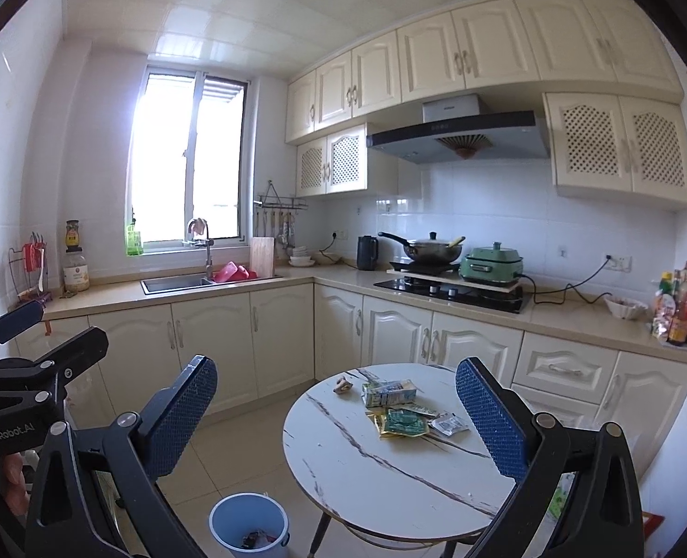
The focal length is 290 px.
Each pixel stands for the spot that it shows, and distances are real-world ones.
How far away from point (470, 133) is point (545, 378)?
3.461 feet

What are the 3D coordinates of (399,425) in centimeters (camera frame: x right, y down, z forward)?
(11.5, 29.4, 51.7)

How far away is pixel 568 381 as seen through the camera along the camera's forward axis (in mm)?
780

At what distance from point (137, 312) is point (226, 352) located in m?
0.543

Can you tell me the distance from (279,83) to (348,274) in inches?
68.94

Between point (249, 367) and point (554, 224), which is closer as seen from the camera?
point (554, 224)

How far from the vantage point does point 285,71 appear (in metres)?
1.878

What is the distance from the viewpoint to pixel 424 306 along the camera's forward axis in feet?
4.032

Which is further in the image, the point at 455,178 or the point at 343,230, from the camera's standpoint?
the point at 343,230

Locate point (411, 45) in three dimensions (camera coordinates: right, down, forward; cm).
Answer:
(38.3, -126.0, 113.3)

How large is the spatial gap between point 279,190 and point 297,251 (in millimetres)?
519

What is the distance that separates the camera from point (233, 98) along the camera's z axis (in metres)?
1.921

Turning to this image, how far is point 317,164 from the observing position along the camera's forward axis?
6.773 feet

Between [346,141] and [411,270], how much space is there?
3.426 ft

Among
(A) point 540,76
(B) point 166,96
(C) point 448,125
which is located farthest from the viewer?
(B) point 166,96

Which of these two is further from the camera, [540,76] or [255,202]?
[255,202]

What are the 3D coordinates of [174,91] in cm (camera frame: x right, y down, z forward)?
(-128.1, -143.5, 155.2)

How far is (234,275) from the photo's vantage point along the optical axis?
1.621m

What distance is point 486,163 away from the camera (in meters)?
1.443

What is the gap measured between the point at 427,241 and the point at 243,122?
176.8 centimetres

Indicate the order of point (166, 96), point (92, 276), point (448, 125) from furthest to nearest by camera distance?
point (166, 96) > point (92, 276) > point (448, 125)

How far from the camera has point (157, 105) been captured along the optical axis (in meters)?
1.490

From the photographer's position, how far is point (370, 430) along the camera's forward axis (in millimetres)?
528
